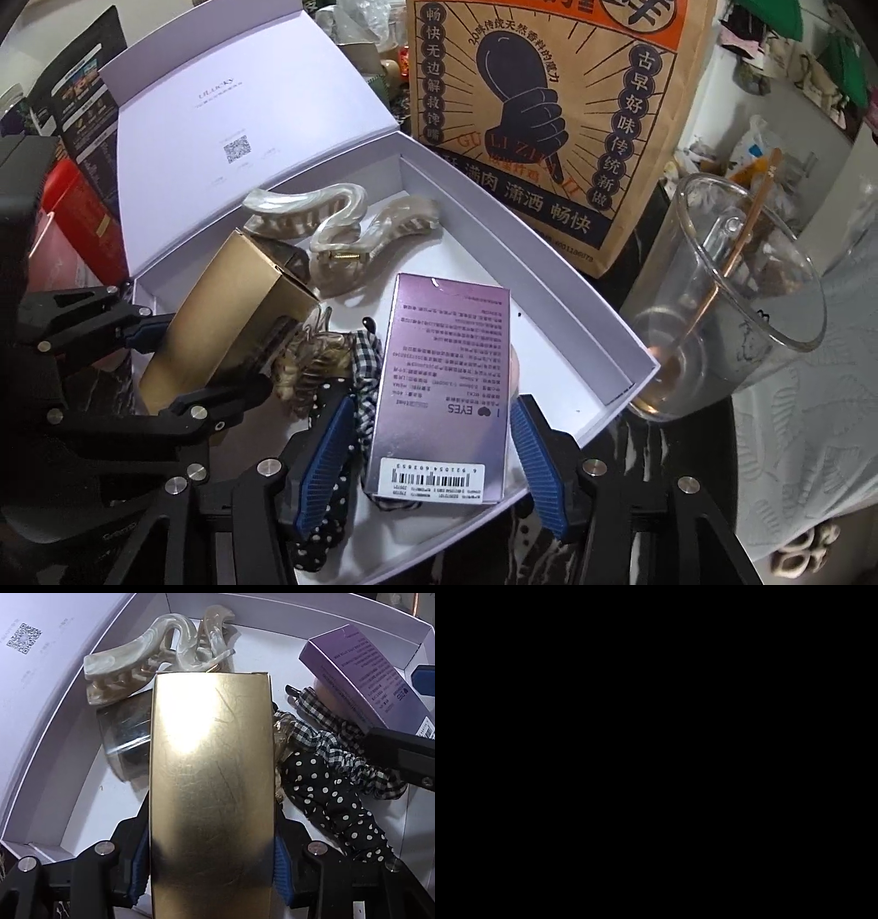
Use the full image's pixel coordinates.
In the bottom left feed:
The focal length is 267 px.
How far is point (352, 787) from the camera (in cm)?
12.7
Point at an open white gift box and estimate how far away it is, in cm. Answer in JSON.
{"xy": [45, 782], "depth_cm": 12.8}
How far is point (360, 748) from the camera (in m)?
0.14
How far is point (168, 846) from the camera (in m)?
0.08
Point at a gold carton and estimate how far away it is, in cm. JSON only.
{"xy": [210, 773], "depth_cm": 9.2}
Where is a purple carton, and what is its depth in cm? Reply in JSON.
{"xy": [371, 677], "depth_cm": 12.2}
